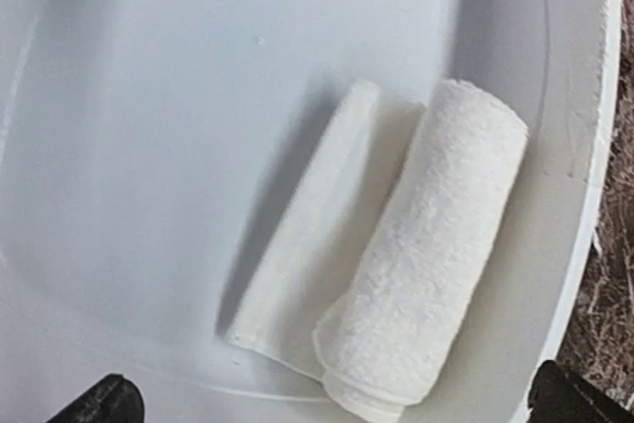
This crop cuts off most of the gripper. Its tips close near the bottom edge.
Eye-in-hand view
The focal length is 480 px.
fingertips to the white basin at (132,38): left 10 centimeters, up 5 centimeters and forward 16 centimeters
